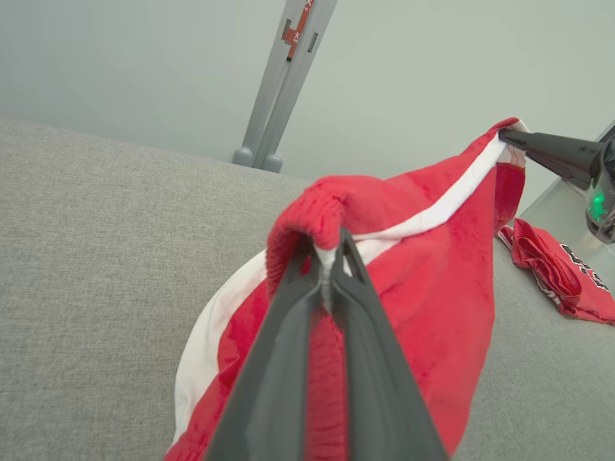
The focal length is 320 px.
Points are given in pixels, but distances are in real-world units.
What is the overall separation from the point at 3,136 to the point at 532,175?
123.4cm

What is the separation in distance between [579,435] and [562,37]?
2.637 ft

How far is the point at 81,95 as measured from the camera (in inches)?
20.78

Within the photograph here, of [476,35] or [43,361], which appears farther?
[476,35]

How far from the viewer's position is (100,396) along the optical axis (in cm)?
16.1

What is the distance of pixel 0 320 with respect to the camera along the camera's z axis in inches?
6.52

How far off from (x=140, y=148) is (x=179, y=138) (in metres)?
0.317

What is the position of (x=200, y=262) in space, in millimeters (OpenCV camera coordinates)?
(-83, 24, 243)

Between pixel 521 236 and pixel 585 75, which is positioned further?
pixel 585 75

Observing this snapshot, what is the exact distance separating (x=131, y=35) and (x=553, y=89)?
0.952m

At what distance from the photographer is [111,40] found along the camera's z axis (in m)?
0.484

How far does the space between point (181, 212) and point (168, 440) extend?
17.3 centimetres

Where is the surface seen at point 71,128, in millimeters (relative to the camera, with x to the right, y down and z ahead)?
(-432, -187, 562)

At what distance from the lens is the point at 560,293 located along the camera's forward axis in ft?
1.369

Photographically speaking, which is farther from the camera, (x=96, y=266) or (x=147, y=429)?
(x=96, y=266)

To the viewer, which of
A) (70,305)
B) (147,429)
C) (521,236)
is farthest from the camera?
(521,236)

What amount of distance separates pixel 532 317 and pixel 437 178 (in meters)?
0.289

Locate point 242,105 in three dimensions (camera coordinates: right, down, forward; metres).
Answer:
(-0.128, -0.246, 0.609)

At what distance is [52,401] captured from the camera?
5.95 inches

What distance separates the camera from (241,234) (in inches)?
11.14

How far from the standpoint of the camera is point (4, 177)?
0.232 m

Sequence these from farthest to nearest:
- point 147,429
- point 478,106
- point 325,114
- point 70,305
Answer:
point 478,106 > point 325,114 > point 70,305 > point 147,429

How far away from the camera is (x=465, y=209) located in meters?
0.224
